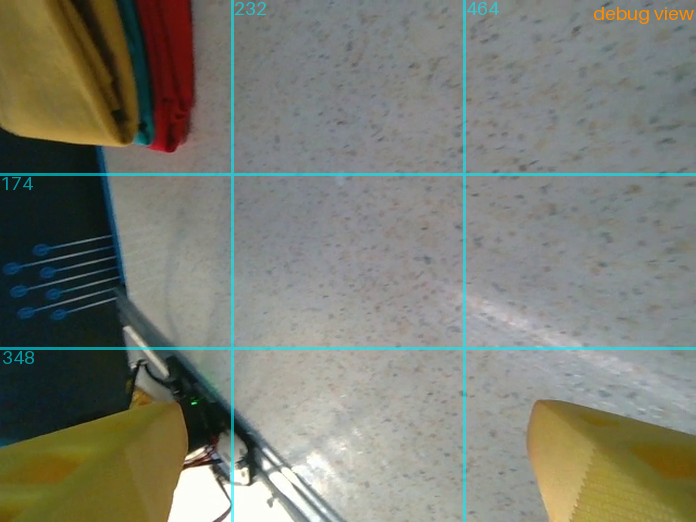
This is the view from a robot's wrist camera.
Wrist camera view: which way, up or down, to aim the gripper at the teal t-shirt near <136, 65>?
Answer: up
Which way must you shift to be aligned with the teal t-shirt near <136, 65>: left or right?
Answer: left
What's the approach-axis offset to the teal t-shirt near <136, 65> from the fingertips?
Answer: around 27.1 cm
